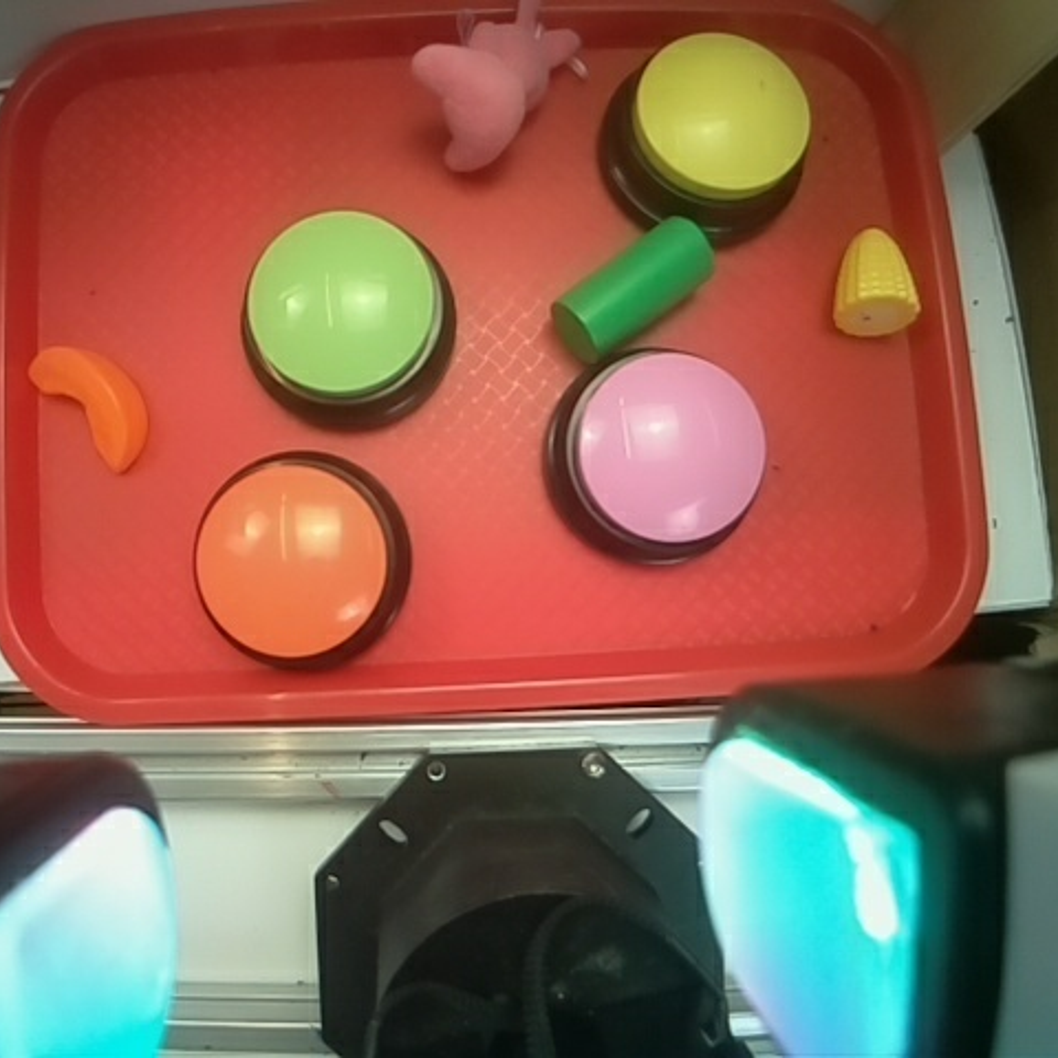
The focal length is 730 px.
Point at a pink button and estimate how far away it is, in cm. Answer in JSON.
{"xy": [666, 452], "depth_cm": 27.4}
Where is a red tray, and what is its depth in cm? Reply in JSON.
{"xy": [926, 441], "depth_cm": 30.2}
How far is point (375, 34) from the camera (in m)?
0.31
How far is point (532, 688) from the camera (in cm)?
28.5
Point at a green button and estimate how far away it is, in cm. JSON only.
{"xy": [347, 309], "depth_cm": 27.5}
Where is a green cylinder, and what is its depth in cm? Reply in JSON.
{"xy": [638, 289], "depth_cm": 28.0}
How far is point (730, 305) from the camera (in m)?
0.30
